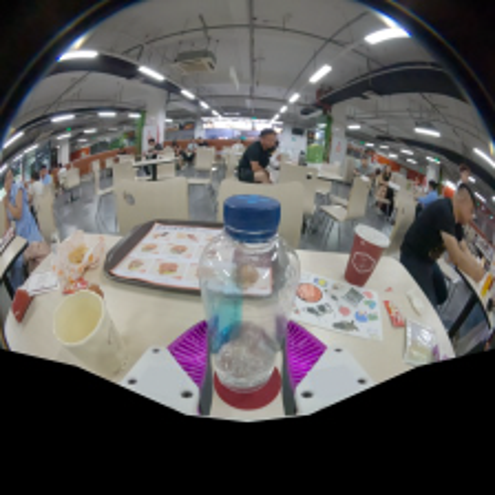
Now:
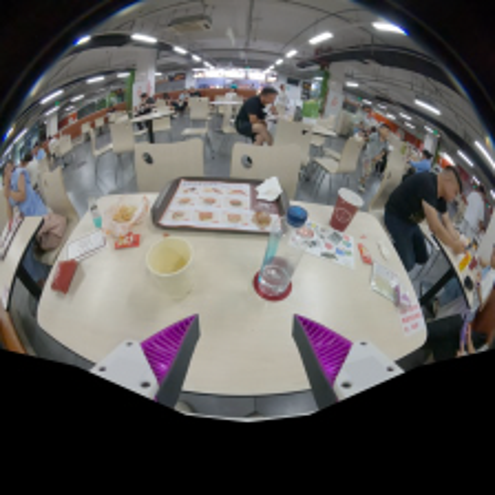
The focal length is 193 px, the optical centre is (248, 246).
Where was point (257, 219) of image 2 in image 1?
[238, 276]
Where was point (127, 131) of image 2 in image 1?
[128, 172]
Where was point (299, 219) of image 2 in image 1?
moved
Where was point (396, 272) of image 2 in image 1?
[433, 329]
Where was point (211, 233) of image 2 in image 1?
[169, 292]
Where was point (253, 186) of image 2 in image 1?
hidden
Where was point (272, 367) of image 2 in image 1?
out of view
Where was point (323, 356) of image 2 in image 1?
on the gripper
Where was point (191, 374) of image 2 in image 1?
out of view
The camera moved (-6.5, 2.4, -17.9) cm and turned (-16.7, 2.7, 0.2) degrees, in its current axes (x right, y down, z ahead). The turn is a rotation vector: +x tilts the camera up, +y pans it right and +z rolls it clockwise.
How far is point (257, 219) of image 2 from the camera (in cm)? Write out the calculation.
In image 1: (238, 276)
Lens distortion: small
Corrected for the turn = (238, 276) rotated by (16.7, -2.7, -0.2) degrees = (229, 219)
Parallax in x = 229 - 257 = -28 px
Pixels from centre = 229 - 248 = -19 px
Depth = (focal length * move right - pixels from centre * move ahead) / parallax = (193 * (-6.5) - (-19) * (-17.9)) / (-28) = (-1254.5 - 340.1) / (-28) = -1594.6 / (-28) = 56.9 cm
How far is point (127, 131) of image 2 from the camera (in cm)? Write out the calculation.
In image 1: (128, 172)
Lens distortion: too large to triangulate
Depth by eye: about 159.0 cm
